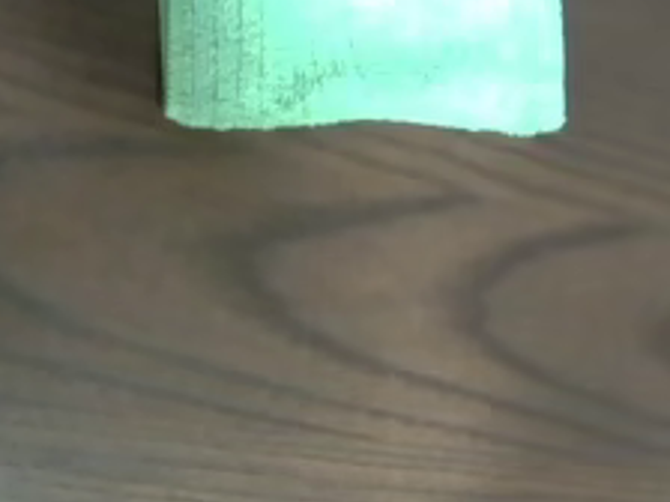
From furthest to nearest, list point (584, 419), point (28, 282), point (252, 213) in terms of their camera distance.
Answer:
point (584, 419), point (252, 213), point (28, 282)

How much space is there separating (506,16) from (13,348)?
214 millimetres

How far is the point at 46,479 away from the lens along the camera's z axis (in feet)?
0.993

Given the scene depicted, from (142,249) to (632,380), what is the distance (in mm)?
212

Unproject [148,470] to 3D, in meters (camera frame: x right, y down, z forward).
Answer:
(-0.063, 0.074, 0.320)

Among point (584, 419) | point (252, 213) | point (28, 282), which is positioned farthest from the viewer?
point (584, 419)

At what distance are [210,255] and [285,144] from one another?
0.050 metres

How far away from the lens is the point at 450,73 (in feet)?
1.200

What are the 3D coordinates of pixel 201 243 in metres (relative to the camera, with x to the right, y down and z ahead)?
(-0.047, -0.003, 0.339)

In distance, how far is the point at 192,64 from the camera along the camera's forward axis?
330mm

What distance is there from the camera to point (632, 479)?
0.417 meters

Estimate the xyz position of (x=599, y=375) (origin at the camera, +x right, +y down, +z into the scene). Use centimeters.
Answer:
(10.2, 5.0, 41.4)

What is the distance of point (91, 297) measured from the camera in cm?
31.7

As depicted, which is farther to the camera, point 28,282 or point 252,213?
point 252,213

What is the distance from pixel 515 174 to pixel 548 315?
56mm

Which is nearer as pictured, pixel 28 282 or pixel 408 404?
pixel 28 282

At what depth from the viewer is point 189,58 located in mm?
331

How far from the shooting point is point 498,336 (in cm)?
39.3

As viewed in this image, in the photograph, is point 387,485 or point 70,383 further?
point 387,485

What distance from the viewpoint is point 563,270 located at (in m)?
0.411

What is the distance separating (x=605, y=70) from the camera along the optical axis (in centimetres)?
43.2

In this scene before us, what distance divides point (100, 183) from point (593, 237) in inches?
8.02

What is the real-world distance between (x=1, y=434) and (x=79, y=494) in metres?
0.033
